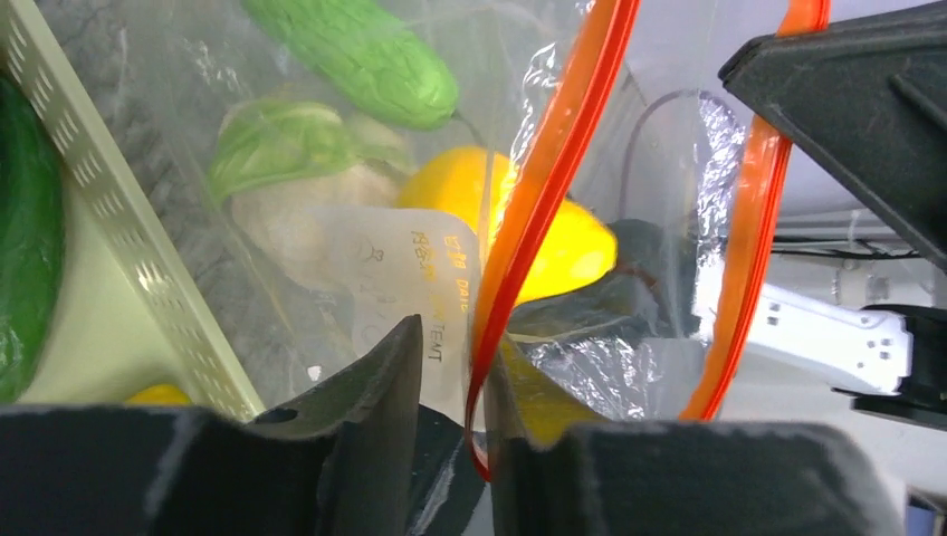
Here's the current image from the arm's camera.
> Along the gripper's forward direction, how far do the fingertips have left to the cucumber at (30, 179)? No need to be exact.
Approximately 7 cm.
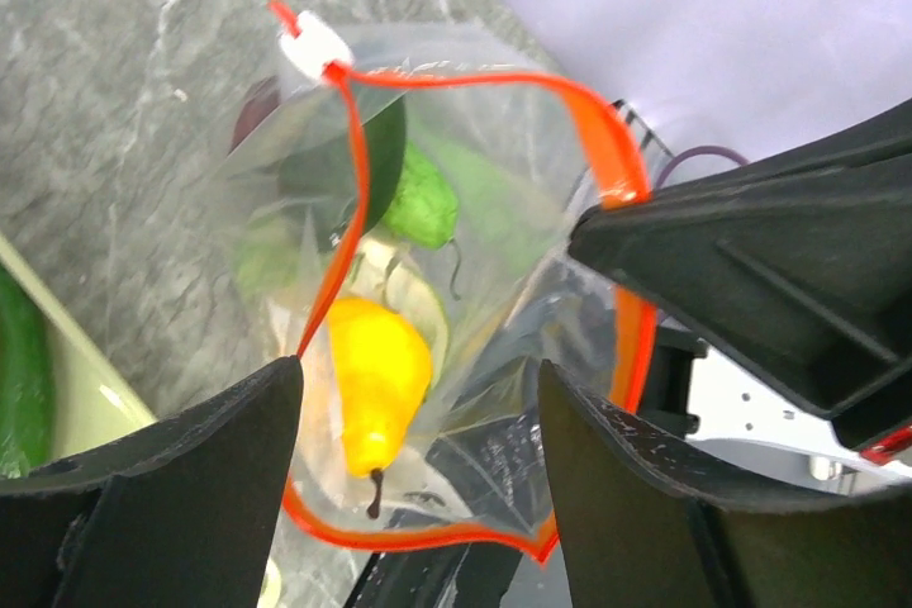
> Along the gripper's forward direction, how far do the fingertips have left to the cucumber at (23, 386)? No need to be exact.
Approximately 6 cm.
